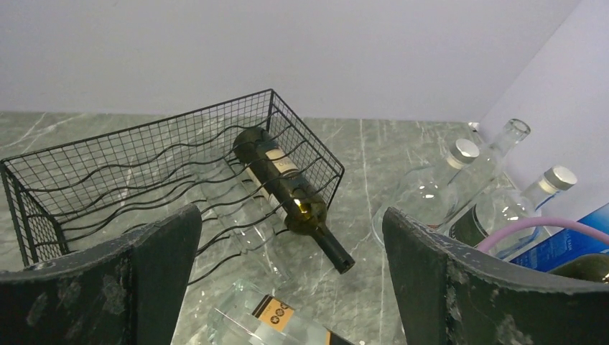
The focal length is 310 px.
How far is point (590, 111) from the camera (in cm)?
62.3
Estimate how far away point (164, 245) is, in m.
0.108
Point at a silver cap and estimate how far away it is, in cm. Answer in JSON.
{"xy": [561, 177], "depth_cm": 39.7}
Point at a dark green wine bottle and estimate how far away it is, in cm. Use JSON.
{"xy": [589, 267], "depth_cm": 36.9}
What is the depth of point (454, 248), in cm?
9.3
